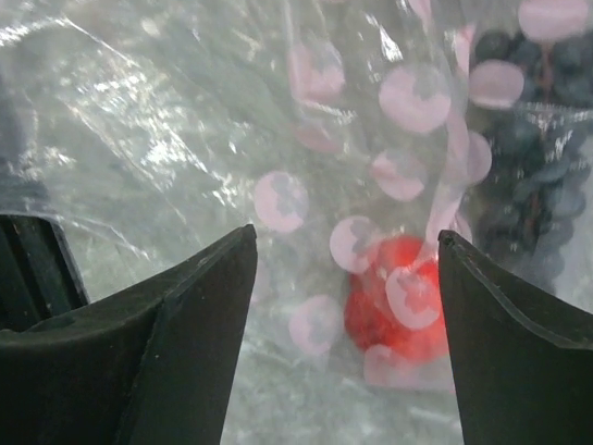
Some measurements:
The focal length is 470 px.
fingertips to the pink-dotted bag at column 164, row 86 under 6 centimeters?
Nope.
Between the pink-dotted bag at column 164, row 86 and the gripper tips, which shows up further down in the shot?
The gripper tips.
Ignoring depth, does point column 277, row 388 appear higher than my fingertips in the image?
Nope.
